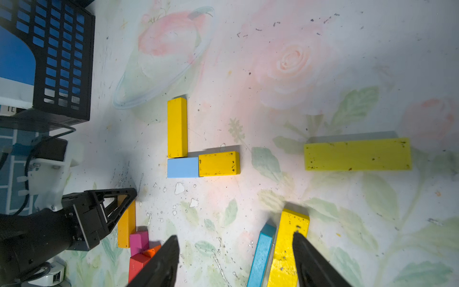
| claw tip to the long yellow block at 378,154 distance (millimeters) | 163 |
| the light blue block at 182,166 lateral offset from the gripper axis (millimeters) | left: 75 |
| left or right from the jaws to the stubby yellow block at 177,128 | left |
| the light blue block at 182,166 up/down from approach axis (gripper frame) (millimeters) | down: 48 |
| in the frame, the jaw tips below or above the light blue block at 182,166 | below |
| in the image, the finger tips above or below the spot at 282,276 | above |
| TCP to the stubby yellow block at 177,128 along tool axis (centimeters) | 18.1 |
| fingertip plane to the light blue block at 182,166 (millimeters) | 147 |
